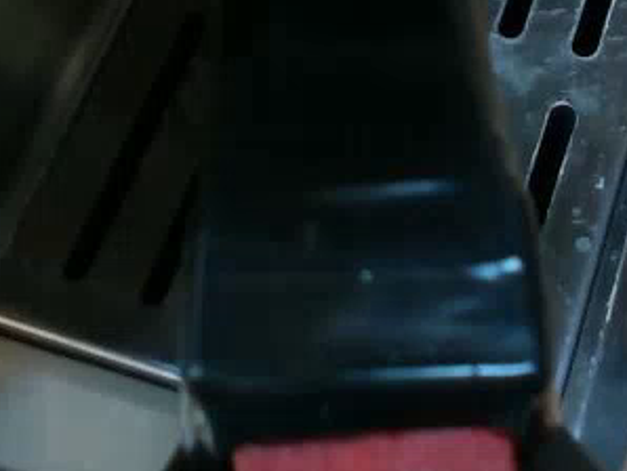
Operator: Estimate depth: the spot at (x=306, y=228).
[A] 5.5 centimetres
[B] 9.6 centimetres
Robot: [B]
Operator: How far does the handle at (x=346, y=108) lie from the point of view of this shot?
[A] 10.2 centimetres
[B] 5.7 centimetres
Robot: [A]
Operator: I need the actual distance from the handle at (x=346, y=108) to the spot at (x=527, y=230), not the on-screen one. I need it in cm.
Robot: 1.8 centimetres
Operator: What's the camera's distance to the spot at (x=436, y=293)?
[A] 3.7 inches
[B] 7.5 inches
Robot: [A]
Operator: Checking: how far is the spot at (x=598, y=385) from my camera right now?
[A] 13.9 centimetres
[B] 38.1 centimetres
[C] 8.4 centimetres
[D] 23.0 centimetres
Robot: [D]
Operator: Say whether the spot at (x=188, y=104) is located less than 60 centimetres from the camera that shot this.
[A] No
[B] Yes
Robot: [B]
